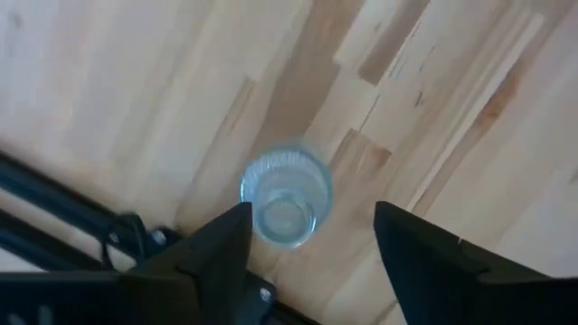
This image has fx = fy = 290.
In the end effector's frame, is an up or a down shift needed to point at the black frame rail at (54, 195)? down
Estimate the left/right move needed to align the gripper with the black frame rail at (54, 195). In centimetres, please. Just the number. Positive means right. -22.2
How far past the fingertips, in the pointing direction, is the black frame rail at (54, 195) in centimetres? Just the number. 13.6
